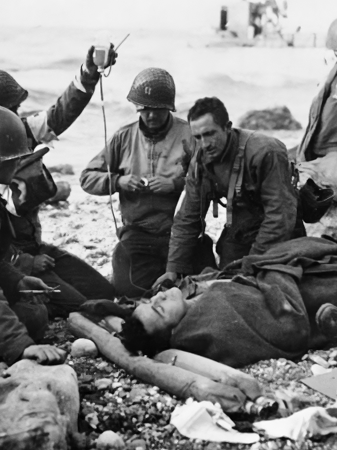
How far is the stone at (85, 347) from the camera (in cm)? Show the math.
Edge pixels: (70, 352), (98, 352)
Physical size ≈ 17.2 cm
Size in pixels = 98 - 70 = 28 px
Focal length ≈ 640 px
Depth = focal length × physical size / size in pixels = 640 × 17.2 / 28 = 393.1 cm
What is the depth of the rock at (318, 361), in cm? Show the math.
Edge pixels: (308, 355), (329, 365)
Physical size ≈ 13.7 cm
Size in pixels = √((329 - 308)² + (365 - 355)²) = 23 px
Depth = focal length × physical size / size in pixels = 640 × 13.7 / 23 = 381.2 cm
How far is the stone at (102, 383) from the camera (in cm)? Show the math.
Edge pixels: (94, 385), (112, 382)
Physical size ≈ 10.2 cm
Size in pixels = √((112 - 94)² + (385 - 382)²) = 18 px
Depth = focal length × physical size / size in pixels = 640 × 10.2 / 18 = 362.7 cm
